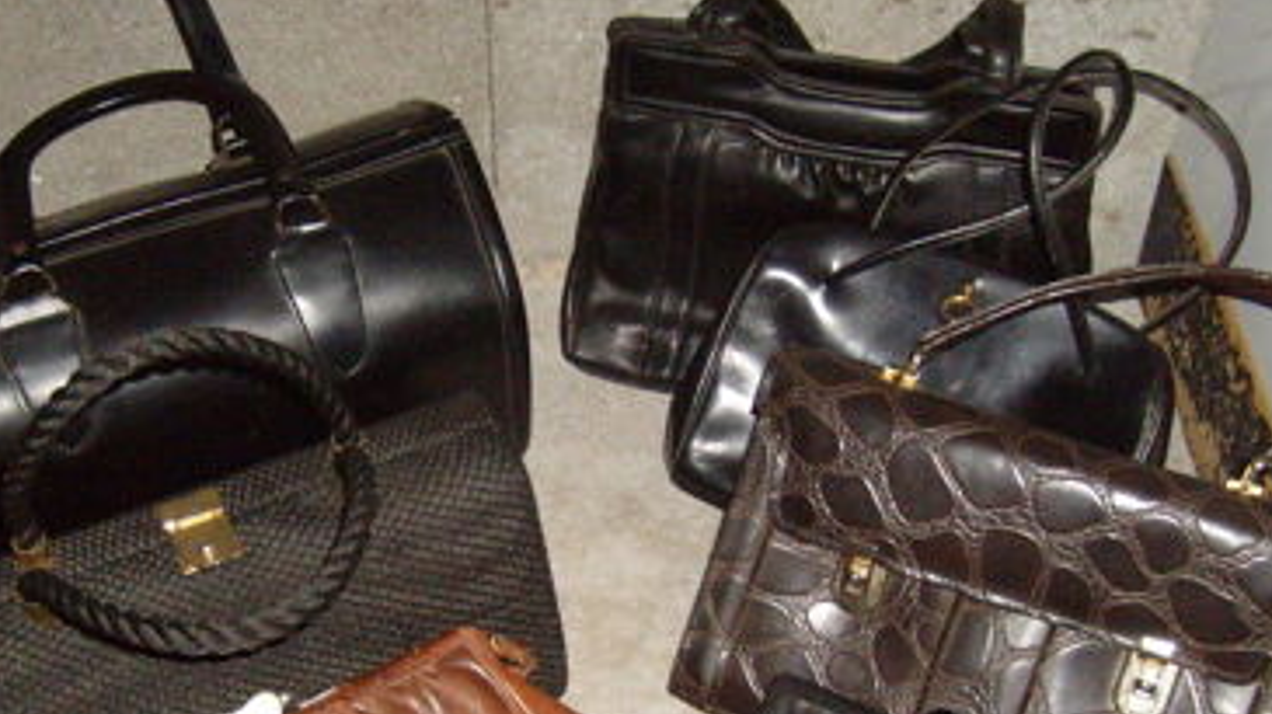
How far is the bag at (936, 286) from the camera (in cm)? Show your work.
Opposite edges: (673, 480), (1234, 135)
True size: about 39.2 cm
Apparent size = sqrt((1234 - 673)^2 + (480 - 135)^2) = 659 px
Focal length: about 1690 px
Distance = focal length * true size / apparent size = 1690 * 39.2 / 659 = 100.5 cm
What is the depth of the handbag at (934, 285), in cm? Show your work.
Opposite edges: (670, 474), (1236, 138)
True size: about 39.2 cm
Apparent size = sqrt((1236 - 670)^2 + (474 - 138)^2) = 658 px
Distance = focal length * true size / apparent size = 1690 * 39.2 / 658 = 100.7 cm
